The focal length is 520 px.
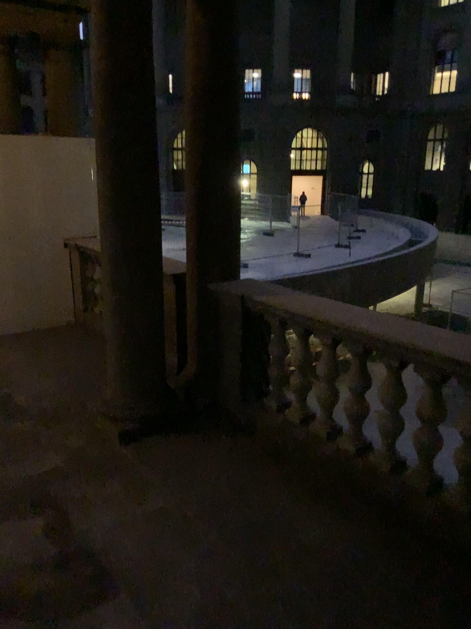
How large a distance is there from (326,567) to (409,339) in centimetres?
113

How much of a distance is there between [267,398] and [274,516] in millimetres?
904

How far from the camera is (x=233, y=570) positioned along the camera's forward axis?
239 cm

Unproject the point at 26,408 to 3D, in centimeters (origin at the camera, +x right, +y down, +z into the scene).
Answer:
(-159, 77, 398)

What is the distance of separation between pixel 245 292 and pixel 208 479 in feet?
3.93

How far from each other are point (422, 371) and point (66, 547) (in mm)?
1917

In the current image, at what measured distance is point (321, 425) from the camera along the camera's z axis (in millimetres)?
3139

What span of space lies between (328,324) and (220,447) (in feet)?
3.80

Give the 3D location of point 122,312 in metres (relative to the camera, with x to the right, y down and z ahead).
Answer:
(-0.74, 0.03, 3.44)

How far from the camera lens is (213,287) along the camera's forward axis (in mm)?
3781

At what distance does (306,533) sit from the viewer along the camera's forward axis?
104 inches

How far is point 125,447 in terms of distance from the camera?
3432 mm

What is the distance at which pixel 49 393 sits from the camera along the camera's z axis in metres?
4.21

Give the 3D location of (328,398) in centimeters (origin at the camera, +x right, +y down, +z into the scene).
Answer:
(56, 53, 308)

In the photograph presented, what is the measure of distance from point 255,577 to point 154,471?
1021 mm

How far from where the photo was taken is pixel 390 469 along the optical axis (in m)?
2.80

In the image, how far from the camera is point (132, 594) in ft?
7.37

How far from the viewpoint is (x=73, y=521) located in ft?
8.88
